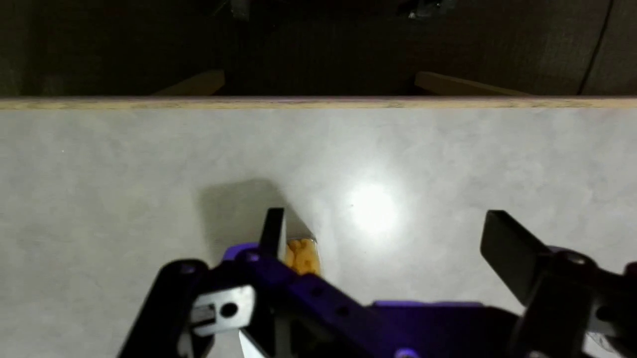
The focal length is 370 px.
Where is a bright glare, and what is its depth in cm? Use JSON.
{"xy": [372, 203], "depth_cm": 52.1}
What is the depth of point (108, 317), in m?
0.557
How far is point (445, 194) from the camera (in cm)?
52.5
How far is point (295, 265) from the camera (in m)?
0.473
